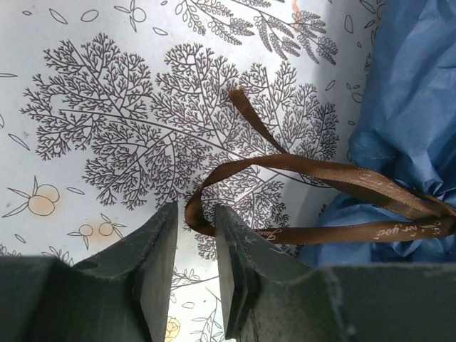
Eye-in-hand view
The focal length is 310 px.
(1) Looking across the image horizontally, which side of the brown ribbon at x=437, y=220 are the gripper fingers on? Format: JSON
Solution: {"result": "left"}
(2) The spot occupied by the brown ribbon at x=437, y=220 is where the crinkled blue paper at x=427, y=137 needs to end up; what move in the camera's left/right, up/down and forward/back directions gets it there? (in centimetres) Use signs: + is right and up and forward. Format: JSON
Solution: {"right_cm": 1.4, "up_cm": -3.5, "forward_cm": 1.3}
